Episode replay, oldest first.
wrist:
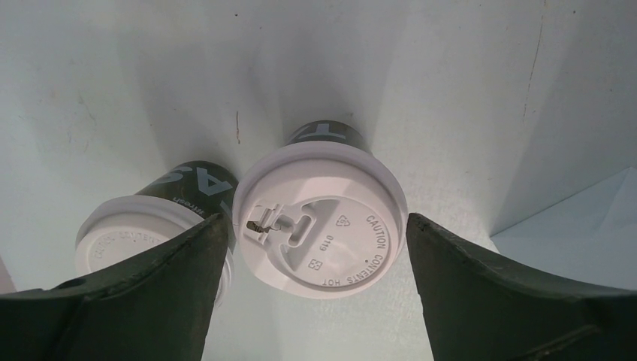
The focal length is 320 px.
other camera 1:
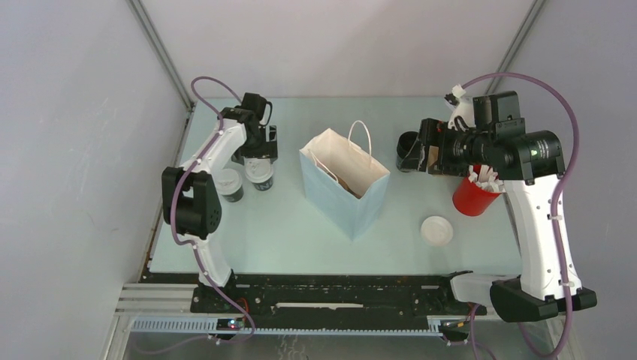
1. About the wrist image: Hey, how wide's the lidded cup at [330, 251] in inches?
3.3
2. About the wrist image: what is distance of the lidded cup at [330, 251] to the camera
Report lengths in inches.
6.4
